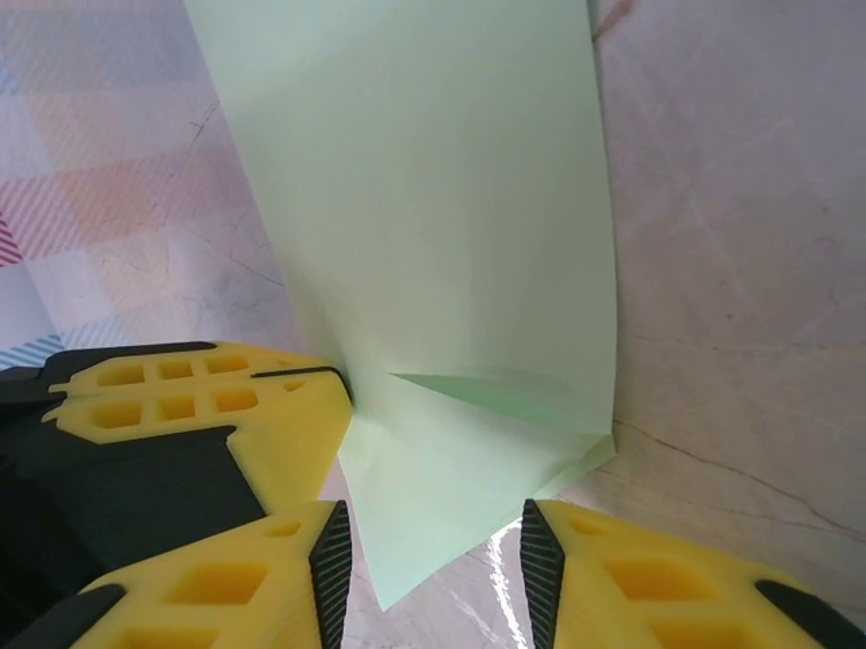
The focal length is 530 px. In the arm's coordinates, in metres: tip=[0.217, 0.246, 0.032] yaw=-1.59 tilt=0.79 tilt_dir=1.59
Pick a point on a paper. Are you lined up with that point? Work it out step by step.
Paper: pixel (420, 138)
Where the gripper would land if lowered vertically: (516, 461)
Gap right in the image: about -0.024 m
Gap up in the image: about 0.061 m
Image right, in the arm's axes = (cos(yaw), sin(yaw)) = (cos(-1.59), sin(-1.59)) = (-0.019, -1.000)
Image up, in the arm's axes = (-sin(yaw), cos(yaw)) = (1.000, -0.019)
Move = gap right * image right + gap up * image up = -0.024 * (-0.019, -1.000) + 0.061 * (1.000, -0.019) = (0.061, 0.023) m
New position = tip + move = (0.217, 0.246) + (0.061, 0.023) = (0.278, 0.269) m
Length of the move = sqrt(0.061^2 + 0.023^2) = 0.065 m
Lined up (within 0.02 m)? 0.065 >= 0.02, so no
